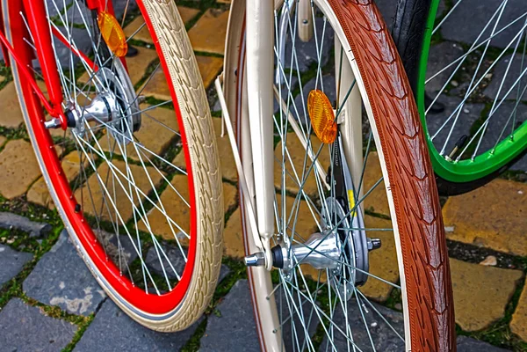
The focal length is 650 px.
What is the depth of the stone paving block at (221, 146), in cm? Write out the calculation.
Edges: (212, 117), (235, 182)
Real size ≈ 23.8 cm
Apparent size = √((235 − 212)² + (182 − 117)²) = 69 px
Depth = focal length × real size ÷ apparent size = 650 × 23.8 ÷ 69 = 224.2 cm
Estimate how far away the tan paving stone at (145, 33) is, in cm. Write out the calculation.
Edges: (124, 31), (199, 11)
Real size ≈ 32.8 cm
Apparent size = √((199 − 124)² + (31 − 11)²) = 78 px
Depth = focal length × real size ÷ apparent size = 650 × 32.8 ÷ 78 = 273.3 cm
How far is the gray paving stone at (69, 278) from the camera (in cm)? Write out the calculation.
Edges: (39, 259), (98, 306)
Real size ≈ 22.8 cm
Apparent size = √((98 − 39)² + (306 − 259)²) = 75 px
Depth = focal length × real size ÷ apparent size = 650 × 22.8 ÷ 75 = 197.6 cm
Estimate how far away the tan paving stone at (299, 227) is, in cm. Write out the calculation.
Edges: (224, 246), (314, 220)
Real size ≈ 29.0 cm
Apparent size = √((314 − 224)² + (246 − 220)²) = 94 px
Depth = focal length × real size ÷ apparent size = 650 × 29.0 ÷ 94 = 200.5 cm
